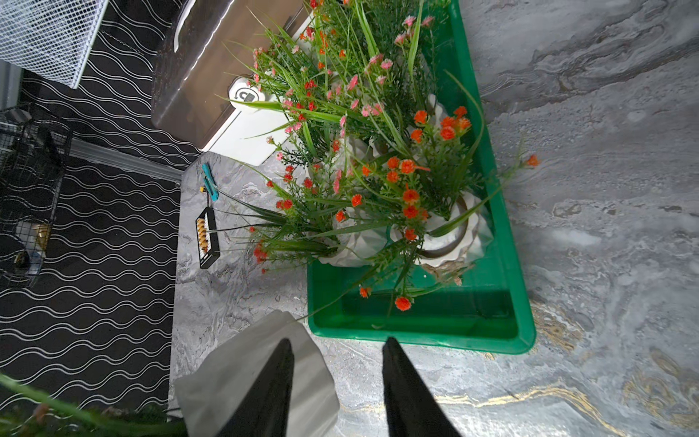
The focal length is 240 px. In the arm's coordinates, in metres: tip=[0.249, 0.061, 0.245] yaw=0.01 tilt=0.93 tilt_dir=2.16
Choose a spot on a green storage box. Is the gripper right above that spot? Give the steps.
Green storage box: pixel (477, 316)
Where the gripper would land: (463, 310)
Offset right in the picture ≈ 0.014 m
Offset up in the picture ≈ -0.004 m
Picture right, in the arm's axes = (cos(yaw), sin(yaw)) = (cos(0.01), sin(0.01)) = (1.000, 0.010)
Picture up, in the arm's axes = (-sin(yaw), cos(yaw)) = (-0.010, 1.000)
Move = offset right × picture right + offset up × picture up = 0.014 × (1.000, 0.010) + (-0.004) × (-0.010, 1.000) = (0.014, -0.004) m
Goal = tip + move = (0.249, 0.061) + (0.014, -0.004) = (0.263, 0.057) m
Length of the move = √(0.014² + (-0.004)²) = 0.015 m
Lined up (within 0.02 m)? 0.015 < 0.02, so yes
